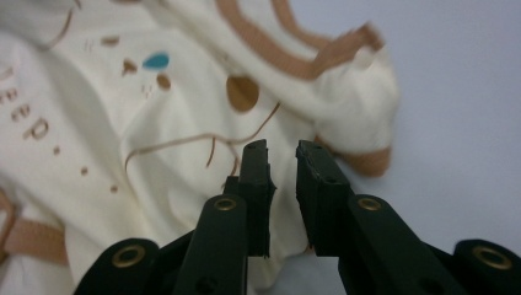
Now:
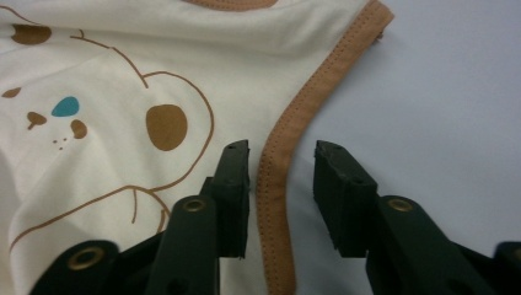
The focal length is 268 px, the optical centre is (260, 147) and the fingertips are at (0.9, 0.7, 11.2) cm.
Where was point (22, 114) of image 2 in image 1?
[119, 61]
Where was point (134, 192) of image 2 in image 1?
[213, 141]
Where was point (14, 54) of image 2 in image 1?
[113, 9]
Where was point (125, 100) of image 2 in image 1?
[209, 64]
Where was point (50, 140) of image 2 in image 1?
[139, 88]
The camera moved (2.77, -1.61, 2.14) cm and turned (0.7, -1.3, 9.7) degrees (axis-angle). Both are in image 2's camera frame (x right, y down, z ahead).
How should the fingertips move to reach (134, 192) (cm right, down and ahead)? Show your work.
Match in image 1: (213, 141)
Lens distortion: small
With the camera's turn undone = (213, 141) rotated by (-0.7, 1.3, -9.7) degrees = (219, 152)
Shift in x = 219 − 134 = 85 px
Pixels from centre = 219 − 260 = -41 px
Depth = (focal length × move right − pixels from centre × move ahead) ÷ shift = (268 × 2.77 − (-41) × 2.14) ÷ 85 = (742.36 − (-87.74)) ÷ 85 = 830.1 ÷ 85 = 9.8 cm
Right of the camera = (x − centre x) × depth ÷ focal length = (134 − 260) × 9.8 ÷ 268 = -4.6 cm
Down from the camera = (y − centre y) × depth ÷ focal length = (192 − 147) × 9.8 ÷ 268 = 1.6 cm
Offset = (right, down, depth) − fingertips = (-4.6, 1.6, 9.8) − (0.9, 0.7, 11.2) = (-5.5, 0.9, -1.4) cm
Is that point where the fingertips would close? no
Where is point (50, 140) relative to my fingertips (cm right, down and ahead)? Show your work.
Match in image 1: (139, 88)
Lens distortion: small
With the camera's turn undone = (139, 88) rotated by (-0.7, 1.3, -9.7) degrees = (139, 112)
Shift in x = 139 − 50 = 89 px
Pixels from centre = 139 − 260 = -121 px
Depth = (focal length × move right − pixels from centre × move ahead) ÷ shift = (268 × 2.77 − (-121) × 2.14) ÷ 89 = (742.36 − (-258.94)) ÷ 89 = 1001.3 ÷ 89 = 11.3 cm
Right of the camera = (x − centre x) × depth ÷ focal length = (50 − 260) × 11.3 ÷ 268 = -8.9 cm
Down from the camera = (y − centre y) × depth ÷ focal length = (140 − 147) × 11.3 ÷ 268 = -0.3 cm
Offset = (right, down, depth) − fingertips = (-8.9, -0.3, 11.3) − (0.9, 0.7, 11.2) = (-9.8, -1.0, 0.1) cm
Is that point where the fingertips would close? no
